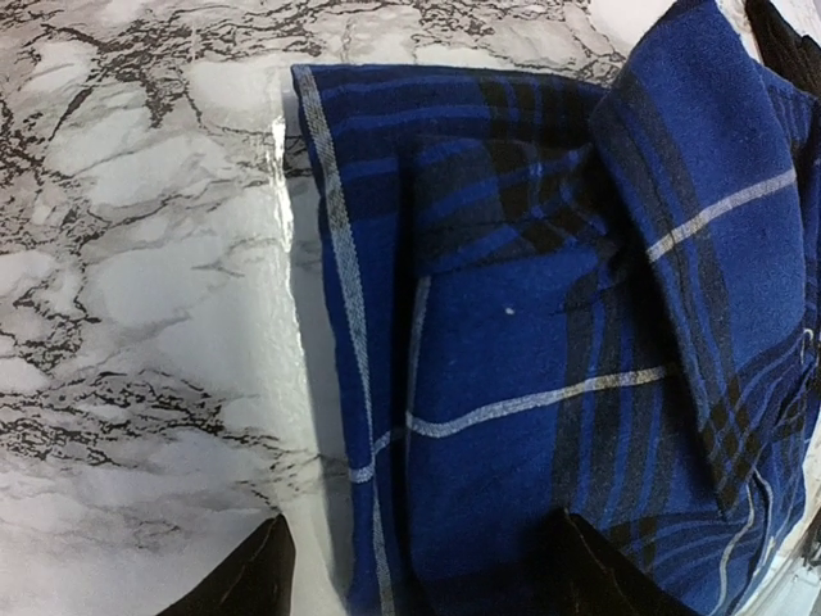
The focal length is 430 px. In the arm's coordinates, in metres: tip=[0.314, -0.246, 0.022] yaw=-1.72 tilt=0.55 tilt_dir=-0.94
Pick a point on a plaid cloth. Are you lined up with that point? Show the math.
Plaid cloth: at (571, 266)
Spot straight below the gripper: (422, 541)
Error right in the image ~ 0.022 m
Error up in the image ~ 0.063 m
Image right, in the arm's axes = (cos(yaw), sin(yaw)) = (cos(-1.72), sin(-1.72)) = (-0.149, -0.989)
Image up, in the arm's axes = (-sin(yaw), cos(yaw)) = (0.989, -0.149)
Move = error right * image right + error up * image up = 0.022 * (-0.149, -0.989) + 0.063 * (0.989, -0.149) = (0.059, -0.031) m
Goal = tip + move = (0.314, -0.246) + (0.059, -0.031) = (0.373, -0.277) m
Distance to move = sqrt(0.059**2 + (-0.031)**2) = 0.067 m
Lined up (within 0.02 m)? 0.067 >= 0.02, so no
